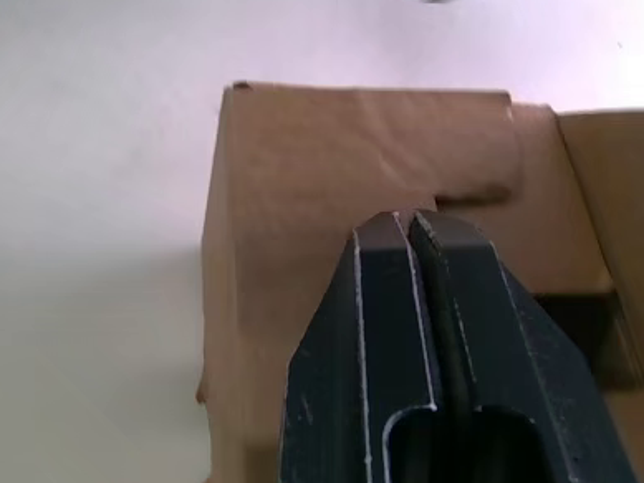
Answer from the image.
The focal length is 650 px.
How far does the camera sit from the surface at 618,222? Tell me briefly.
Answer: Estimated at 111 millimeters.
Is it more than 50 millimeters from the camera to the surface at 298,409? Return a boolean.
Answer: true
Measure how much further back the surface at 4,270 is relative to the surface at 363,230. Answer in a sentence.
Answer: My estimate is 58 millimeters.
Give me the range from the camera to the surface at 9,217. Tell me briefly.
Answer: Depth: 157 millimeters.
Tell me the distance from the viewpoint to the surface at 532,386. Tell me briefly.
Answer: Estimated at 61 millimeters.
